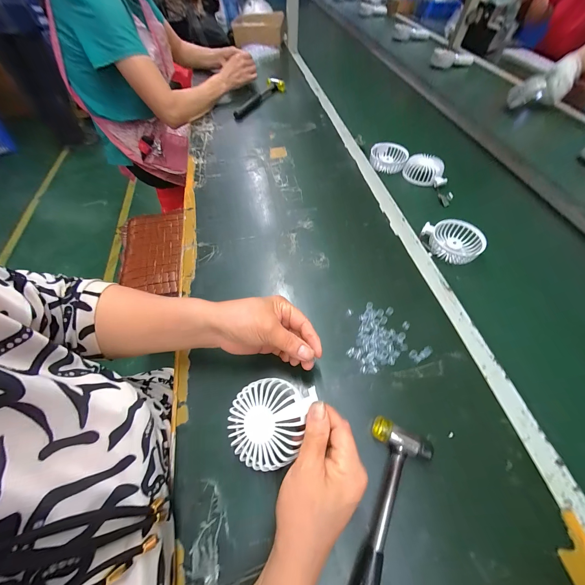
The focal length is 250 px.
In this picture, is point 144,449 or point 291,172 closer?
point 144,449

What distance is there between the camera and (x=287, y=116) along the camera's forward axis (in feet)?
2.430

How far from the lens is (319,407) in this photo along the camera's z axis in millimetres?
246

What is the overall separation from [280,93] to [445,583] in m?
1.137

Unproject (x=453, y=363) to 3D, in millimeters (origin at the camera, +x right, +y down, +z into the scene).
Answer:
(215, 95, 334)

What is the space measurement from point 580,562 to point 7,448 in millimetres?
490

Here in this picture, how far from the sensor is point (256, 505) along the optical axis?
10.47 inches

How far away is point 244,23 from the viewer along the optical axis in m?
1.108

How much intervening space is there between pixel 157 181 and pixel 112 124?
19.5 centimetres

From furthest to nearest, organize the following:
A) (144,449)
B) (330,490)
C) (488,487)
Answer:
1. (488,487)
2. (144,449)
3. (330,490)

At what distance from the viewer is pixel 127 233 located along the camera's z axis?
0.750 metres

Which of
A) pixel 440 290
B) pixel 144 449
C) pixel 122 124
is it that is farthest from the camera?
pixel 122 124

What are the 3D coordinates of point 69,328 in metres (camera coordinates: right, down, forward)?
(-0.245, 0.040, 0.274)

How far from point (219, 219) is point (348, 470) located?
1.496 feet

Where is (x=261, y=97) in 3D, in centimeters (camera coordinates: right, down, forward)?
(-10.3, -64.5, 82.2)

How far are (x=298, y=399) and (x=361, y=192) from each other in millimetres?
444

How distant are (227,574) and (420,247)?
0.514 m

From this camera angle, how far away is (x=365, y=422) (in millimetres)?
303

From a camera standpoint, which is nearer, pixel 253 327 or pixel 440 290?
pixel 253 327

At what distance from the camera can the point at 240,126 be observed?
2.369ft

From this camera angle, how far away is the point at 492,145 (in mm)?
698

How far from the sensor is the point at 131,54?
2.086 feet

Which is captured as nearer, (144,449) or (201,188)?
(144,449)
